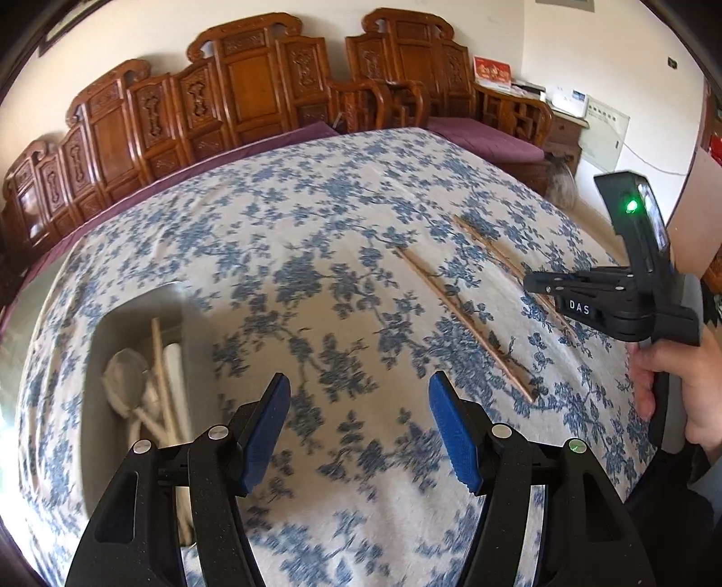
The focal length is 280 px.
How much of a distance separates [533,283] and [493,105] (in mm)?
1395

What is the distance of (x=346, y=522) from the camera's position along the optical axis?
0.136 metres

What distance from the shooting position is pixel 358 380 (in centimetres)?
20.1

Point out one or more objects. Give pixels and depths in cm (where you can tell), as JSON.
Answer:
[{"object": "pale organizer tray", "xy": [97, 361]}, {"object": "floral tablecloth", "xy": [316, 253], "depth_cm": 29.5}]

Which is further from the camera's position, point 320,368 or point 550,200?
point 550,200

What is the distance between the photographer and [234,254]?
30.4 cm

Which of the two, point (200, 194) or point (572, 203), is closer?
point (200, 194)

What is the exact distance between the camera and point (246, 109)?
0.891 meters

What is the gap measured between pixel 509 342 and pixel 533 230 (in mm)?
202

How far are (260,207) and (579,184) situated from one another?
6.085 ft

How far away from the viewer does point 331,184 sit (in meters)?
0.404

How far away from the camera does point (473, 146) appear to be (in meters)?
0.781

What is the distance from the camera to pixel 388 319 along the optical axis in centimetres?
23.5

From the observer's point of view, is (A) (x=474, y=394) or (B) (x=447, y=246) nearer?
(A) (x=474, y=394)

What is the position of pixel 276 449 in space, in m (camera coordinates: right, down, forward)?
(-0.058, 0.098, 0.169)

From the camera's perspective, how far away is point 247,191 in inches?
16.29

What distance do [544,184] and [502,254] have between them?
1089 mm

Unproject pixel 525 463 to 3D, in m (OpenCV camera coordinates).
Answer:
(0.044, 0.042, 0.056)
